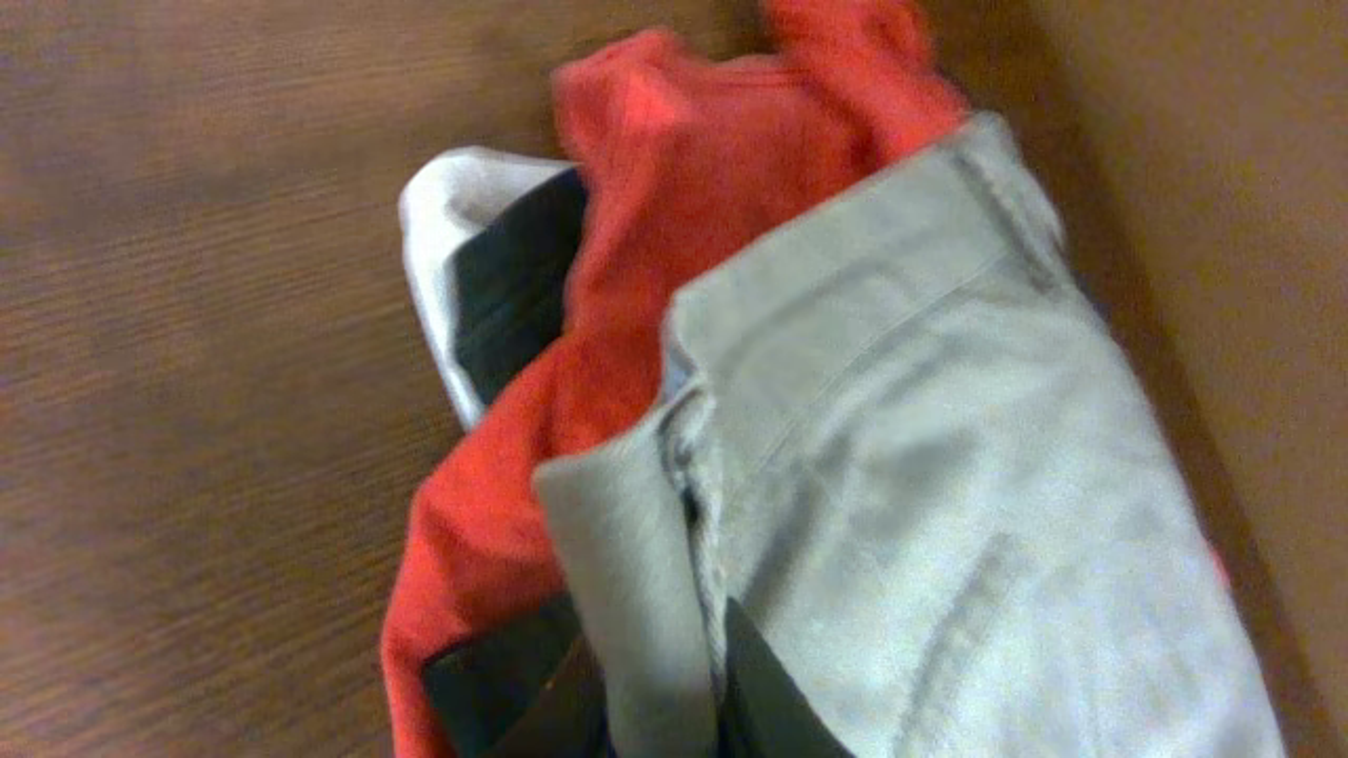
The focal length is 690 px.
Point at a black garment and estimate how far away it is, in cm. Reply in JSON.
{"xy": [512, 264], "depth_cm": 18.6}
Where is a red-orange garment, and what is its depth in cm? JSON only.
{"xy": [712, 148], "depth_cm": 19.9}
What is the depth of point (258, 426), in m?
0.170
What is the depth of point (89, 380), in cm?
15.6
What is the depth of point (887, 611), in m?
0.201
